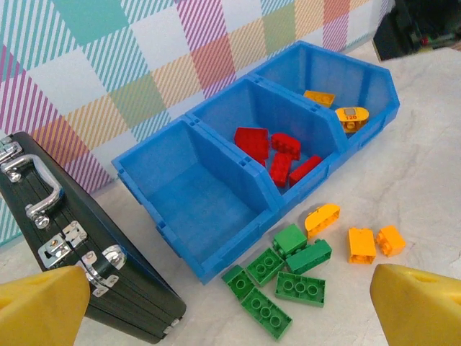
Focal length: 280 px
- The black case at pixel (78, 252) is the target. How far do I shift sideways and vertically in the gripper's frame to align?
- Left 13.1 centimetres; down 9.9 centimetres
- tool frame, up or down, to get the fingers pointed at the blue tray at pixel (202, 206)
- Down
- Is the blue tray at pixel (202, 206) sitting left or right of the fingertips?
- Left
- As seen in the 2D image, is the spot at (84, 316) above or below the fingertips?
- Below
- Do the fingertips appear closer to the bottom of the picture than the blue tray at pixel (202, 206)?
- Yes
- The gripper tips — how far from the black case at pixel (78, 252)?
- Roughly 20.7 centimetres
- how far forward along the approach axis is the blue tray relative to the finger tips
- Roughly 36.7 centimetres
